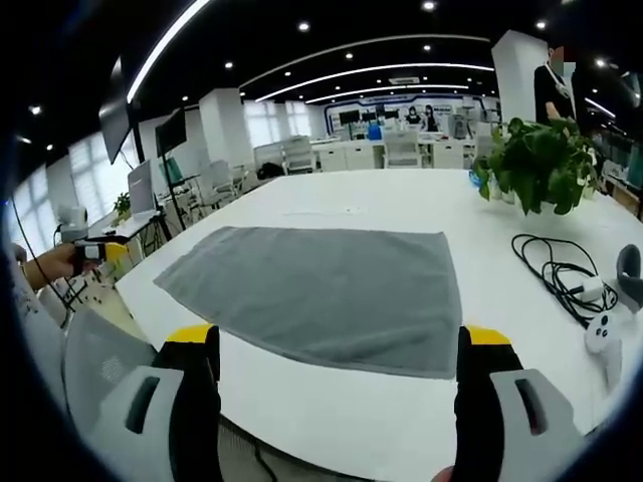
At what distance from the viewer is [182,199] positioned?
1.985 m

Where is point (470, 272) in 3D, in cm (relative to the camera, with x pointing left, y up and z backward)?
(-24.6, -6.9, -31.8)

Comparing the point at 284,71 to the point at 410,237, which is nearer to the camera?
the point at 410,237

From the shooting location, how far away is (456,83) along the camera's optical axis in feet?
14.838

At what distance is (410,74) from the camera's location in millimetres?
4717

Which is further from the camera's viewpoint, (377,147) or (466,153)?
(377,147)

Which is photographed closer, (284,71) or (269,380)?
(269,380)

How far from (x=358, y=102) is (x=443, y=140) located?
181.98 inches

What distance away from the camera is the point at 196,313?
0.324 m

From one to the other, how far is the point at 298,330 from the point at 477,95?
25.431 feet

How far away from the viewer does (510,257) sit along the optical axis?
1.043 feet

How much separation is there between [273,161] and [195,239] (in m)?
2.615

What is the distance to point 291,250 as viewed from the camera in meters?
0.484

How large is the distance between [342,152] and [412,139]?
0.990 metres

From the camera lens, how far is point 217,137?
3790 mm

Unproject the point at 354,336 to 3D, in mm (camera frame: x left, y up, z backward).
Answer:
(-28, -137, -259)

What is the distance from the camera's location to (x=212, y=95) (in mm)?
3386

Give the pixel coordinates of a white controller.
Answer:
(603, 336)
